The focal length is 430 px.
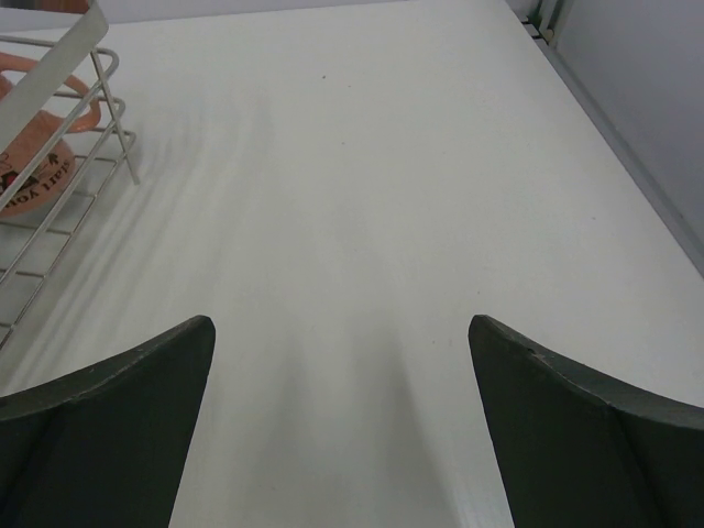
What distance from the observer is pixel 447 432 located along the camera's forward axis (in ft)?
0.70

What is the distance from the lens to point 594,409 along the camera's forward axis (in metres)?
0.08

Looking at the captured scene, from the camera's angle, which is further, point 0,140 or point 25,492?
point 0,140

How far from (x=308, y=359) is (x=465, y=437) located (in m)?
0.09

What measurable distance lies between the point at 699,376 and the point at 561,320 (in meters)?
0.07

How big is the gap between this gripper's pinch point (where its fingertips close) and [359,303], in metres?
0.10

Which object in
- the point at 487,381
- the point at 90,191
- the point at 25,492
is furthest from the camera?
the point at 90,191

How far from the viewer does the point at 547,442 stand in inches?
3.69

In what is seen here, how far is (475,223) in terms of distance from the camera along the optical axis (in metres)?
0.29

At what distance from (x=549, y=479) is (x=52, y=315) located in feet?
0.87

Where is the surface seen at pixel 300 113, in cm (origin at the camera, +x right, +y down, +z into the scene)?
(-4.1, -12.4, 34.7)

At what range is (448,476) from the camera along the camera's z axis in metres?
0.20

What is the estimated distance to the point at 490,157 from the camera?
321 mm

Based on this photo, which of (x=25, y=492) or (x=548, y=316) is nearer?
(x=25, y=492)

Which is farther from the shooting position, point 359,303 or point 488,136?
point 488,136

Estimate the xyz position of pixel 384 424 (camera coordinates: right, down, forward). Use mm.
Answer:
(16, 78, 214)

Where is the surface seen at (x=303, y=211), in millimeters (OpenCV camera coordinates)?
(-33, -38, 290)

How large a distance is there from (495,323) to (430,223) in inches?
6.31

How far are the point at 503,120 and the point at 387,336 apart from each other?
0.702 feet

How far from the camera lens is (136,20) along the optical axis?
0.42 metres

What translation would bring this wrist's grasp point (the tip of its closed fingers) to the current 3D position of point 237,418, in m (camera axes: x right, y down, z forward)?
(-0.054, 0.056, 0.066)

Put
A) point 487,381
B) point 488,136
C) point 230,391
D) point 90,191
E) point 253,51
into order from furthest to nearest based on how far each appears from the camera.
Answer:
1. point 253,51
2. point 488,136
3. point 90,191
4. point 230,391
5. point 487,381

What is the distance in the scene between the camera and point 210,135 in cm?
33.2

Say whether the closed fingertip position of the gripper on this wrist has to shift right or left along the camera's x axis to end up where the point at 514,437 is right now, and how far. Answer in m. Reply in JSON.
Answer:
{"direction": "right", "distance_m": 0.046}

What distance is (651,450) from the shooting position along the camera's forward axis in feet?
0.20

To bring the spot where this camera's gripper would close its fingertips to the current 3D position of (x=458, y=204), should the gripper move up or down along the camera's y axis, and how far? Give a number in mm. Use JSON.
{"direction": "up", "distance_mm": 64}

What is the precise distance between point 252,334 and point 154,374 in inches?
5.52
